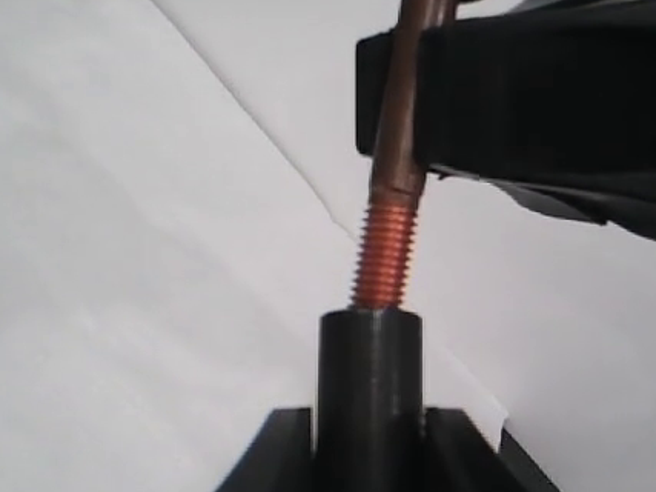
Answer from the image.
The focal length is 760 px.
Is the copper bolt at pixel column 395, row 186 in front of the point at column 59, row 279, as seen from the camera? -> Yes
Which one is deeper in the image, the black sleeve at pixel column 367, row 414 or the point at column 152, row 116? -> The point at column 152, row 116
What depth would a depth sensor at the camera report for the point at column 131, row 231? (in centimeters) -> 51.8 cm
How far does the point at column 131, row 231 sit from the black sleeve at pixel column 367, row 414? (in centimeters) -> 43.3 cm
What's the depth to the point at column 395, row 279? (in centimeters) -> 11.7 cm
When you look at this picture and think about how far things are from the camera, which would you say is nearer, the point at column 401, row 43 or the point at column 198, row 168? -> The point at column 401, row 43
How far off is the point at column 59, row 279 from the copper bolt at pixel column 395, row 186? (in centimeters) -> 36.8 cm
